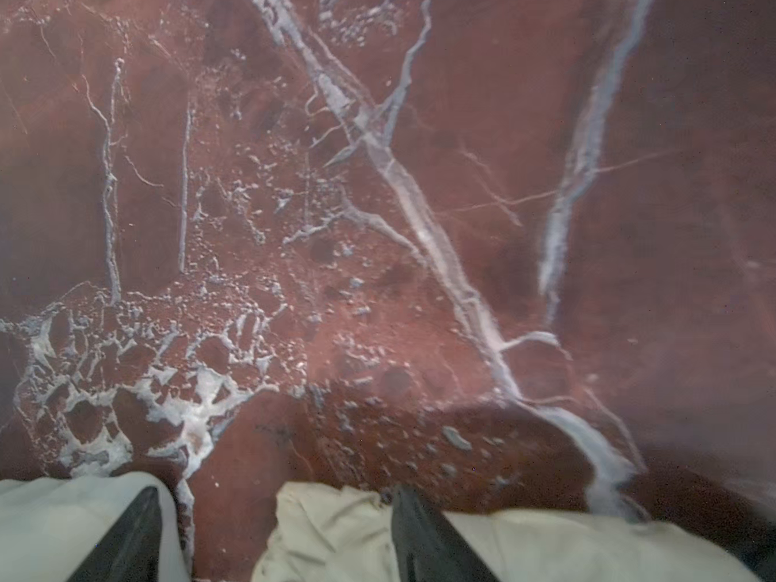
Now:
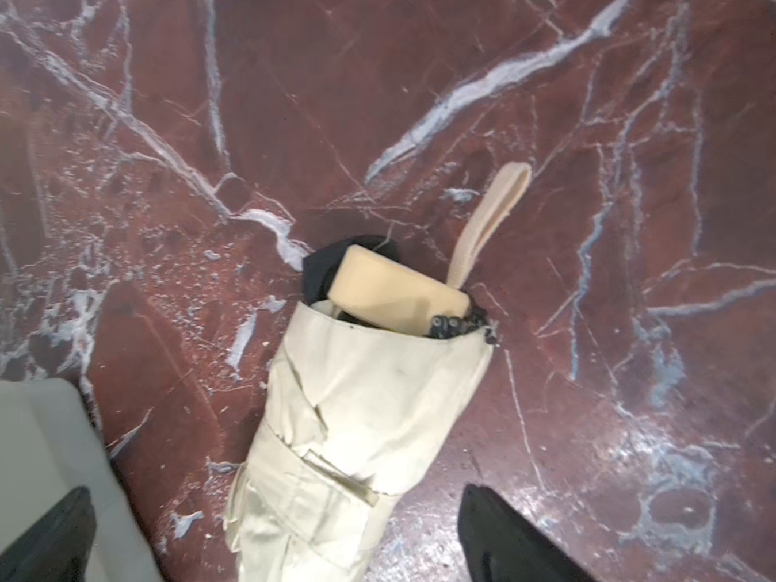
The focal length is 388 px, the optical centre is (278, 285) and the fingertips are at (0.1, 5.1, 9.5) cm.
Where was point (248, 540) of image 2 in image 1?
out of view
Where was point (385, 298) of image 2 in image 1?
out of view
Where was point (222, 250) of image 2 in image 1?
[480, 442]
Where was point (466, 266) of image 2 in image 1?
out of view
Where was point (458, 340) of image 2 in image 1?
out of view
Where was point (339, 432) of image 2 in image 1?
out of view
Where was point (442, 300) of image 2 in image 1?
out of view
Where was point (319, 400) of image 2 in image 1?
out of view
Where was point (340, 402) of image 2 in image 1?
out of view
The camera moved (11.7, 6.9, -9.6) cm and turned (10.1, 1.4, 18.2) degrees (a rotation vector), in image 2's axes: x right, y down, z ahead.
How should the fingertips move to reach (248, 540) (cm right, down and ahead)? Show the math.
In image 1: out of view, so can't triangulate
Depth ~ 17.5 cm
Right of the camera ~ -1.4 cm
Down from the camera ~ 10.8 cm
From the fingertips = (right, down, depth) - fingertips = (-1.4, 10.8, 17.5) - (0.1, 5.1, 9.5) = (-1.5, 5.7, 8.0) cm
Would closing now pinch that exact spot? no
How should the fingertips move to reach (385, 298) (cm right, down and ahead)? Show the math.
In image 1: out of view, so can't triangulate
Depth ~ 15.1 cm
Right of the camera = (x - centre x) * depth / focal length = (385 - 278) * 15.1 / 388 = 4.2 cm
Down from the camera = (y - centre y) * depth / focal length = (298 - 285) * 15.1 / 388 = 0.5 cm
From the fingertips = (right, down, depth) - fingertips = (4.2, 0.5, 15.1) - (0.1, 5.1, 9.5) = (4.1, -4.6, 5.6) cm
Would closing now pinch that exact spot? no
